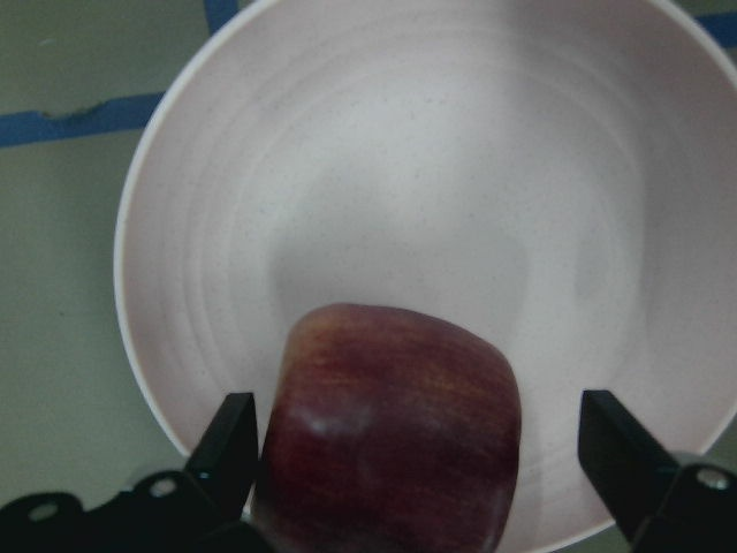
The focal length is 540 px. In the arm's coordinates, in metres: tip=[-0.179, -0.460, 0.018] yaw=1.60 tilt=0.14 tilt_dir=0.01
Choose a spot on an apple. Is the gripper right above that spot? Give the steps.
Apple: pixel (389, 455)
Where the gripper would land: (416, 404)
Error right in the image: about -0.008 m
Error up in the image: about 0.014 m, ignoring height (the point only appears below the landing spot because of the viewpoint)
Image right, in the arm's axes = (cos(yaw), sin(yaw)) = (cos(1.60), sin(1.60)) = (-0.029, 1.000)
Image up, in the arm's axes = (-sin(yaw), cos(yaw)) = (-1.000, -0.029)
Move = error right * image right + error up * image up = -0.008 * (-0.029, 1.000) + 0.014 * (-1.000, -0.029) = (-0.014, -0.008) m
Target = tip + move = (-0.179, -0.460) + (-0.014, -0.008) = (-0.193, -0.468) m
Distance to move = sqrt((-0.014)^2 + (-0.008)^2) = 0.016 m
Lined up (within 0.02 m)? 0.016 < 0.02, so yes
